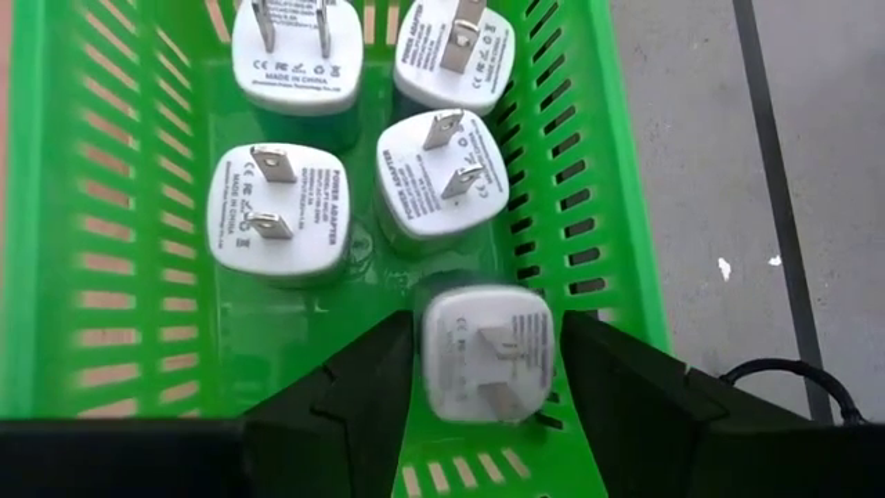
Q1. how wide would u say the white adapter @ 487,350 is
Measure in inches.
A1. Probably around 1.1 in.

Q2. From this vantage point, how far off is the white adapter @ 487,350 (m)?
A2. The white adapter @ 487,350 sits about 0.092 m away.

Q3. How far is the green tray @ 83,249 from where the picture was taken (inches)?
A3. 3.1 in or so.

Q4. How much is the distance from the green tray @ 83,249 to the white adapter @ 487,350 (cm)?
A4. Looks like 7.8 cm.

